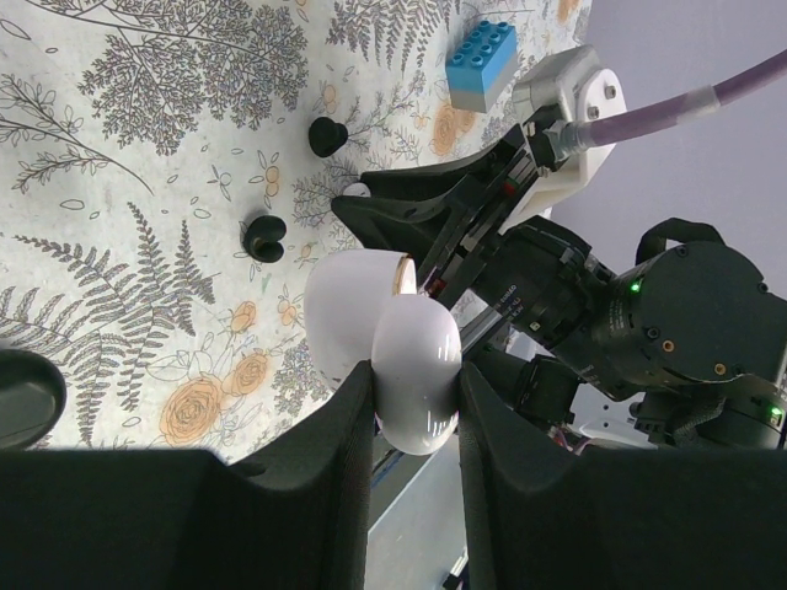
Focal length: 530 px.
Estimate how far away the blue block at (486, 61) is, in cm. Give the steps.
Physical size ≈ 3.6 cm
Opposite edges: (464, 43), (500, 73)
Size in pixels = sqrt((500 - 464)^2 + (73 - 43)^2) = 47 px
Depth = focal length * physical size / size in pixels = 530 * 3.6 / 47 = 40.6 cm
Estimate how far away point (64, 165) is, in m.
0.193
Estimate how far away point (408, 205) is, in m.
0.288
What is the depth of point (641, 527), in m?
0.033
